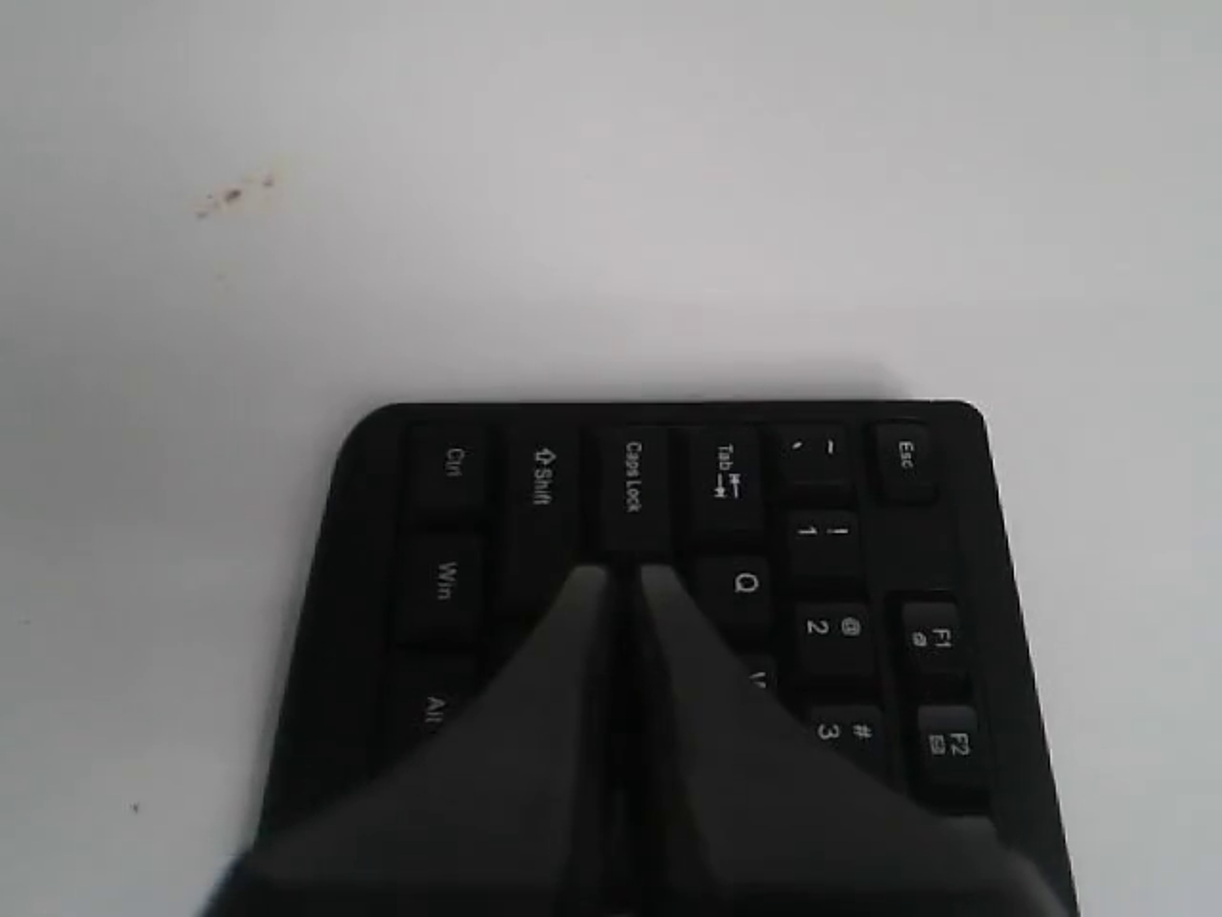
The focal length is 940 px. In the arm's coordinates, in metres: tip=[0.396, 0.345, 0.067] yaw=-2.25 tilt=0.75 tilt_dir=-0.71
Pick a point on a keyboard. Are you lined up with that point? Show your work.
Keyboard: at (833, 533)
Spot straight below the gripper: (597, 732)
Gap right in the picture ~ 0.046 m
Gap up in the picture ~ 0.037 m
Picture right, in the arm's axes = (cos(yaw), sin(yaw)) = (cos(-2.25), sin(-2.25)) = (-0.628, -0.778)
Picture up, in the arm's axes = (-sin(yaw), cos(yaw)) = (0.778, -0.628)
Move = gap right * picture right + gap up * picture up = 0.046 * (-0.628, -0.778) + 0.037 * (0.778, -0.628) = (0.000, -0.059) m
Target = tip + move = (0.396, 0.345) + (0.000, -0.059) = (0.396, 0.286) m
Length of the move = sqrt(0.000**2 + (-0.059)**2) = 0.059 m
Lined up (within 0.02 m)? 0.059 >= 0.02, so no
